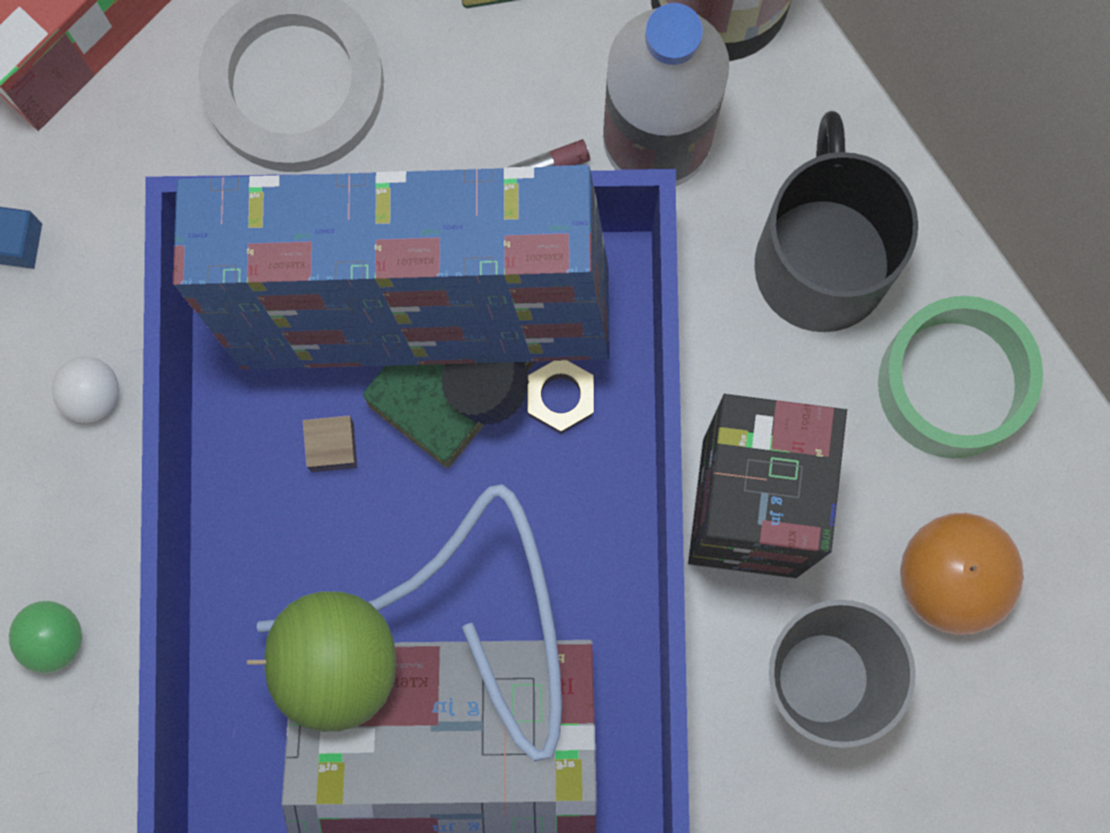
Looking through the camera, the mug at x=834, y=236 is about 1.4 m away.
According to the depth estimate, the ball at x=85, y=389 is 1.4 m from the camera.
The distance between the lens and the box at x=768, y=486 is 1.2 m.
